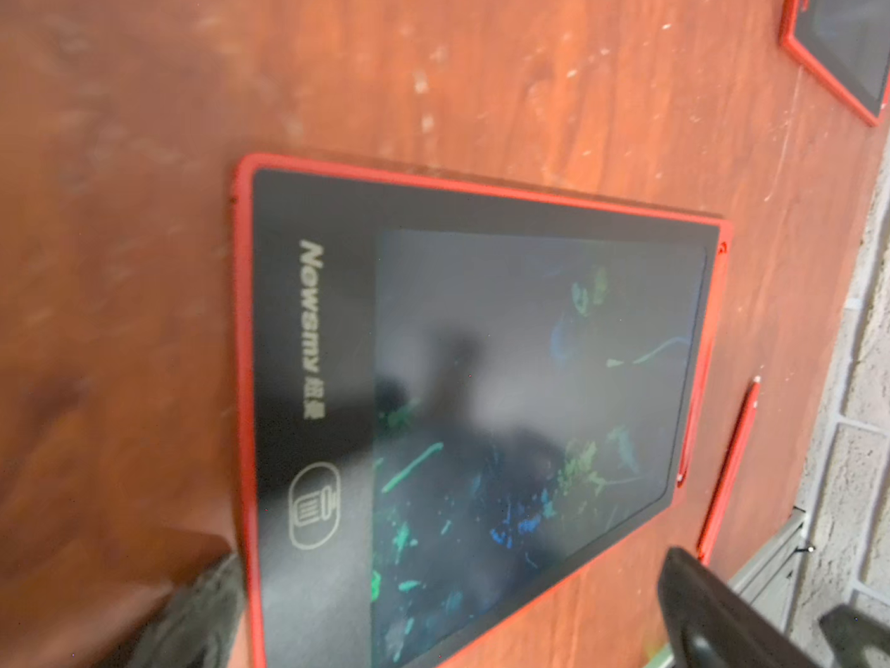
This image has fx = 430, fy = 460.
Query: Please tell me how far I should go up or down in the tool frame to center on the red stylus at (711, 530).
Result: down: 5.9 inches
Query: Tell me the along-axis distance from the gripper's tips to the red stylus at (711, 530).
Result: 4.9 inches
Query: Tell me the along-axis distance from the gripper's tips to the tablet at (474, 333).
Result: 1.8 inches
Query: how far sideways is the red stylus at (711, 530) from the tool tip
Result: right: 6.5 inches
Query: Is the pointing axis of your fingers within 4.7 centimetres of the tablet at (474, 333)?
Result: yes
